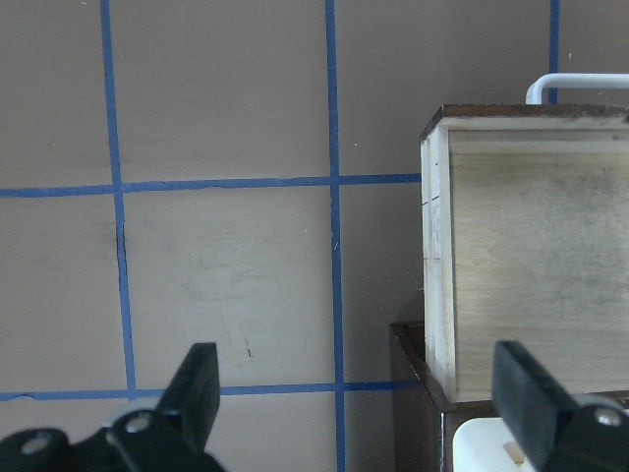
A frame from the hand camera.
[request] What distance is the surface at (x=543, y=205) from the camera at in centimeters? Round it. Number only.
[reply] 40
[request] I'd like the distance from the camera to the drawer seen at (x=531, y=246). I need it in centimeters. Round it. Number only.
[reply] 40
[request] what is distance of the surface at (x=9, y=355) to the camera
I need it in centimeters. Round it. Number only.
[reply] 52
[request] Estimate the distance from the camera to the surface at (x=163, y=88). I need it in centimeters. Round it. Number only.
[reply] 50
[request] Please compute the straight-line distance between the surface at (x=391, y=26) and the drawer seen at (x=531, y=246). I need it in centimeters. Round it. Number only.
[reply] 27
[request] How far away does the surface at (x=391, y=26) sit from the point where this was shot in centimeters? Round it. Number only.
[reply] 49
